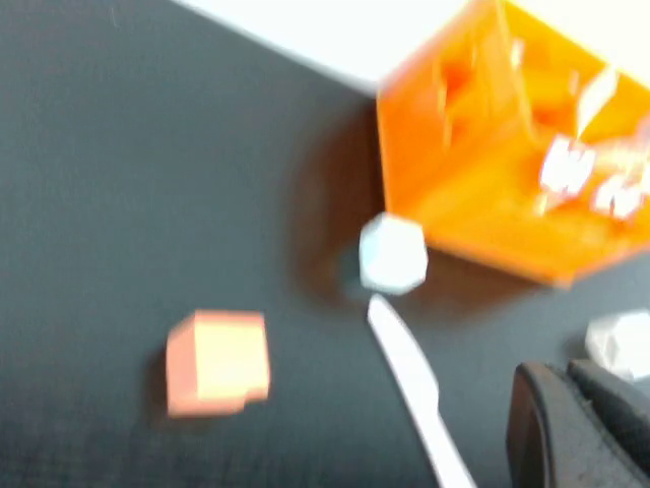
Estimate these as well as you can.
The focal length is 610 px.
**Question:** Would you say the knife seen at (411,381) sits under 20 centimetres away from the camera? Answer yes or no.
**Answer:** No.

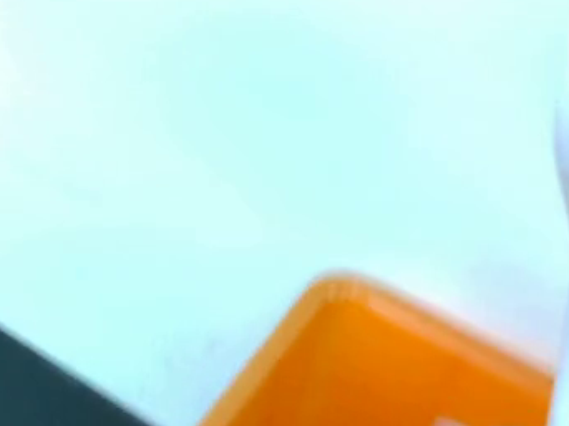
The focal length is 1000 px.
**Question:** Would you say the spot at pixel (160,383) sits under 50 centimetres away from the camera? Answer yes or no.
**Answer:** Yes.

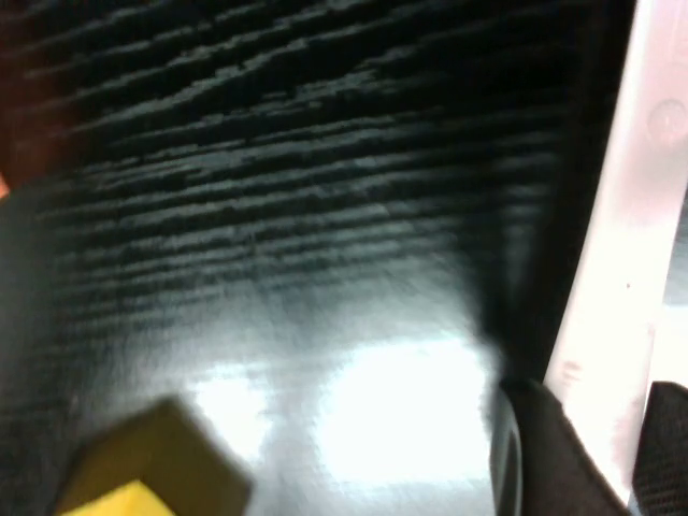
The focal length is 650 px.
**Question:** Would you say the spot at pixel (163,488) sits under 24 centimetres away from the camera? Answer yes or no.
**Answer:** Yes.

